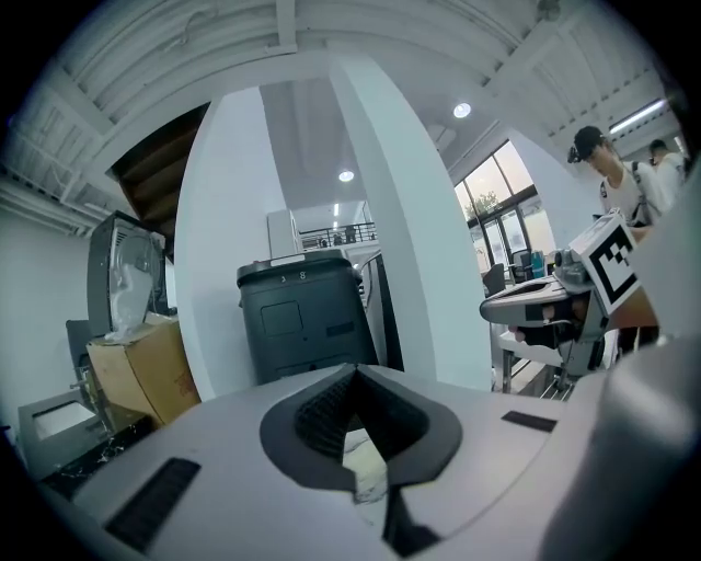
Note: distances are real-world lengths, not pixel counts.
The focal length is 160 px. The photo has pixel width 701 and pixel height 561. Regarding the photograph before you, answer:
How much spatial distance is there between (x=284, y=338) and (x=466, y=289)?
647 mm

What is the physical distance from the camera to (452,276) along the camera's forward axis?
0.394 m

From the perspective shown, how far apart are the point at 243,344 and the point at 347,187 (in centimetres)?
547.2

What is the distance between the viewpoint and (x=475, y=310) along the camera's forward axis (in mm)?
398

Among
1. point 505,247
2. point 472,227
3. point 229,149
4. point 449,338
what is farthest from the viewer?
point 472,227

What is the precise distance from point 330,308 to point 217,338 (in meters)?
0.526

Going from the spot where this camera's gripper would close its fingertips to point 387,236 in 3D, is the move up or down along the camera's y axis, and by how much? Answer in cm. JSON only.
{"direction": "up", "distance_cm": 20.5}

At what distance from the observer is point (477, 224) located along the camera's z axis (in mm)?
4788

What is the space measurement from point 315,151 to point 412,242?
474.9 centimetres

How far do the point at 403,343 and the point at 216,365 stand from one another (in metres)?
0.759

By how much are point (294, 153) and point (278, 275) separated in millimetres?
4459

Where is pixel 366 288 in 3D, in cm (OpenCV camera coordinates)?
(9.6, 4.5, 111.6)

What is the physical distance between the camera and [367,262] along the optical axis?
3.485 ft

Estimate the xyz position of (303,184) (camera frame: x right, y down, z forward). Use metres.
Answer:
(-1.460, -2.954, 4.482)

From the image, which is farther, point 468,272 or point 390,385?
point 468,272

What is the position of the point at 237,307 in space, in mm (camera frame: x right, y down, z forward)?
(-647, 142, 817)

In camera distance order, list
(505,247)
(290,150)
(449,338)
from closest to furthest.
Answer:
(449,338) → (290,150) → (505,247)

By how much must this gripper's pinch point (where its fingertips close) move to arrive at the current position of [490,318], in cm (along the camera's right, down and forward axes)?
(16.8, -0.7, 6.3)

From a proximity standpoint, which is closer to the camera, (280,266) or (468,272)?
(468,272)

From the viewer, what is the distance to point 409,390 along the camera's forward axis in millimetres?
73

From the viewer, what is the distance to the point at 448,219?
0.409m

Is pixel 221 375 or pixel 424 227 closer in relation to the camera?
pixel 424 227

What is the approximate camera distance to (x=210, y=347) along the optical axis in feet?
1.742

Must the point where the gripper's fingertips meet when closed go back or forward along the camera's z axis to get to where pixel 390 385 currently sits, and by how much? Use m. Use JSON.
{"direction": "back", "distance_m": 0.028}

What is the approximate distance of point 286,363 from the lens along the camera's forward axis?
59.9 centimetres

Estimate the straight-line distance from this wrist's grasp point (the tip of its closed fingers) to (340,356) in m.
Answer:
0.591

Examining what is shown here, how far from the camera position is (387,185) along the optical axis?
43.4cm
